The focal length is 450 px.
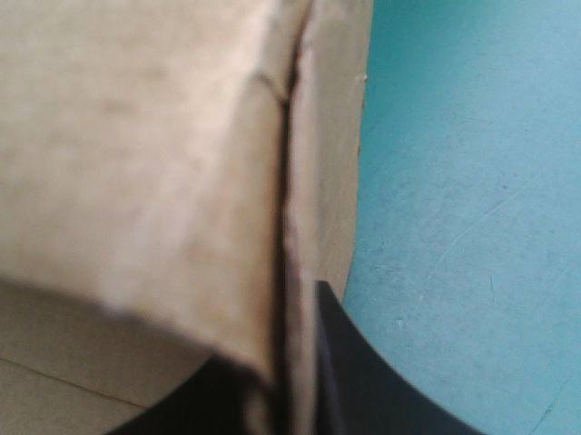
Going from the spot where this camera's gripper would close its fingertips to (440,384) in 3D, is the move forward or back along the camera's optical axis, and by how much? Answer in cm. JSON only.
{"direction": "forward", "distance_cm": 7.6}

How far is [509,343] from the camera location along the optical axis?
202 millimetres

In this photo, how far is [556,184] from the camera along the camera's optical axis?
0.760ft

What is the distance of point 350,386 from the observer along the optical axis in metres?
0.073

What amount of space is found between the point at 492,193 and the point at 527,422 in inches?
4.21

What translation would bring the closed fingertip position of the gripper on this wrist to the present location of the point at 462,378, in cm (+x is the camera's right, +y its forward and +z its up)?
(7.4, 7.6, -4.8)

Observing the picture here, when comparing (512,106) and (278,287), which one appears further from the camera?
(512,106)

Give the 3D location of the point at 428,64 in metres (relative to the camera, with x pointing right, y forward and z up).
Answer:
(0.085, 0.278, 0.081)

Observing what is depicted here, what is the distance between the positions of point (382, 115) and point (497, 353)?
0.140 metres

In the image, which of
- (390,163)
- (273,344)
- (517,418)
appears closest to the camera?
(273,344)

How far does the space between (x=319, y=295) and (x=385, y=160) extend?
0.158m

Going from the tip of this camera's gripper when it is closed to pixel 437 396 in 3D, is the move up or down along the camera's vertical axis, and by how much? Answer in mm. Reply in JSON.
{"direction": "down", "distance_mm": 55}

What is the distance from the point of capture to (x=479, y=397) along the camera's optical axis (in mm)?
194

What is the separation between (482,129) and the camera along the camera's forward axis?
0.253 meters

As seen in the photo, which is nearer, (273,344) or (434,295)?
(273,344)

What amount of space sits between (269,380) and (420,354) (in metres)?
0.149

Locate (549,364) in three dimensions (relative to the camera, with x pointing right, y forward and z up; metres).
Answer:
(0.113, 0.196, -0.073)

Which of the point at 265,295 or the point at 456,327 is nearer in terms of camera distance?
the point at 265,295

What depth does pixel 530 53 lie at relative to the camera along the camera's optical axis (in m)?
0.270

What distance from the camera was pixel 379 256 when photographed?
0.753 ft

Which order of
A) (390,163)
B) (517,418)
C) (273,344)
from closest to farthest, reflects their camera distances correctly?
(273,344) < (517,418) < (390,163)

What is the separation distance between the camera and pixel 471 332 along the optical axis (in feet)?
0.677

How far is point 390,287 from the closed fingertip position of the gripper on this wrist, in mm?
111

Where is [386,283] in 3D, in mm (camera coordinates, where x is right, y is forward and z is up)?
(48, 223, -43)

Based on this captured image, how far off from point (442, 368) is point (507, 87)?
164mm

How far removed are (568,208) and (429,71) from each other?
11.1 centimetres

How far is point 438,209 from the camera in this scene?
0.236m
